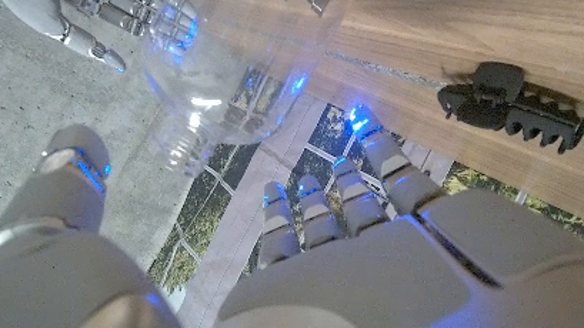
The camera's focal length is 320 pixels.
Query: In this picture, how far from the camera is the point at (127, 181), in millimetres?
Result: 930mm
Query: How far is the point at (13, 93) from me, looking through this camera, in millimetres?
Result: 717mm
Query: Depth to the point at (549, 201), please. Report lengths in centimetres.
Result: 43.3cm
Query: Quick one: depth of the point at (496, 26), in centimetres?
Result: 20.0cm
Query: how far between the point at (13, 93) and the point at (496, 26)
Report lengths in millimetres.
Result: 887mm
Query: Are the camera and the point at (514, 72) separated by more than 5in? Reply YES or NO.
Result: YES
